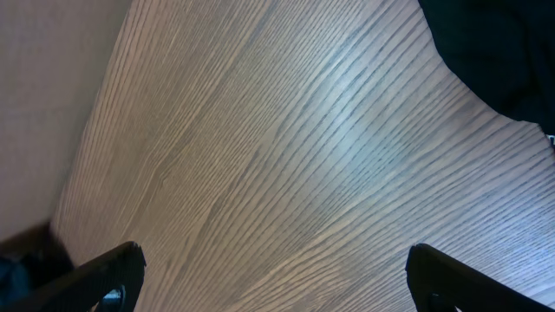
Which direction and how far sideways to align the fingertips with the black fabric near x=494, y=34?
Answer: right by 17.0 centimetres
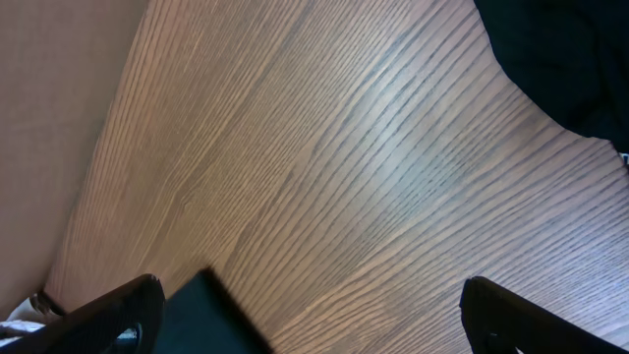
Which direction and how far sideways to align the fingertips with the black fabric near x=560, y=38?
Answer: right by 17.0 centimetres
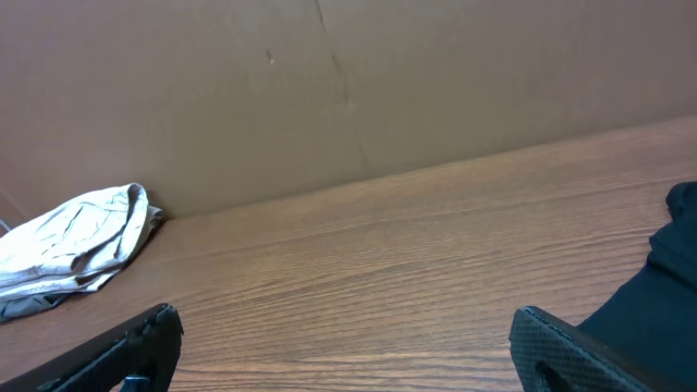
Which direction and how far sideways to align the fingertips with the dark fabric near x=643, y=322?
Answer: right by 22.1 centimetres
